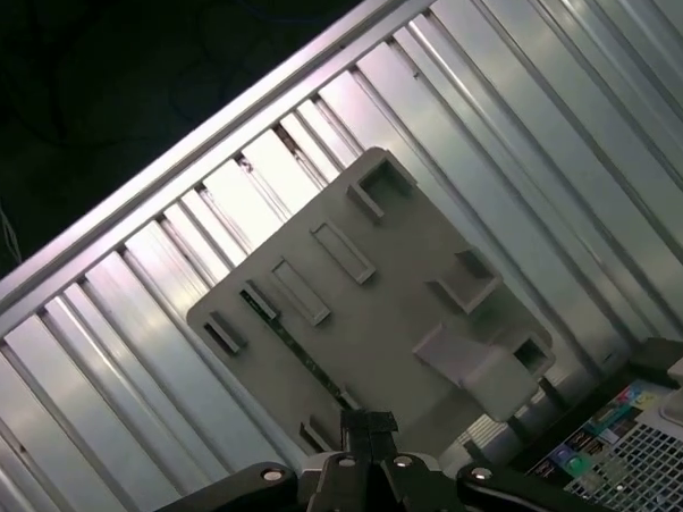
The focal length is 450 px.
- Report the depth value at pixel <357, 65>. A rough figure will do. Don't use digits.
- Fifteen inches.
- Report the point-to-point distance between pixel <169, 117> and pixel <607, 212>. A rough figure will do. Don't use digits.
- Forty-three inches.
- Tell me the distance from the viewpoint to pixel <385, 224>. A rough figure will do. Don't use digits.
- Fourteen inches.
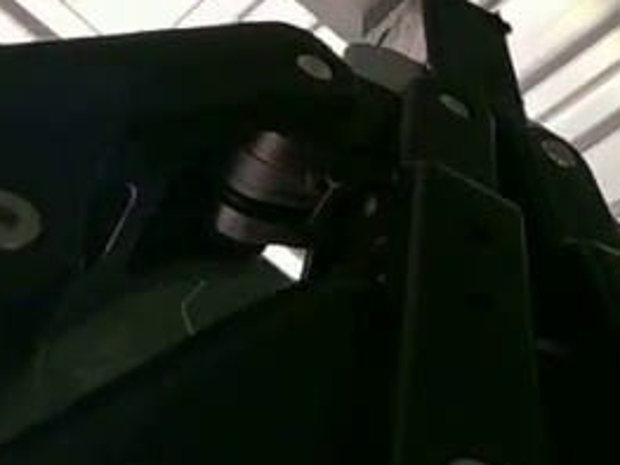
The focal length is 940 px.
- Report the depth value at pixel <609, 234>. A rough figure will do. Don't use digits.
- Five inches.
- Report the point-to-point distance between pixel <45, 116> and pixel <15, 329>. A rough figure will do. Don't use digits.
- One inch.
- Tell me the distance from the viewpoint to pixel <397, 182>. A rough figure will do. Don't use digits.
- Four inches.
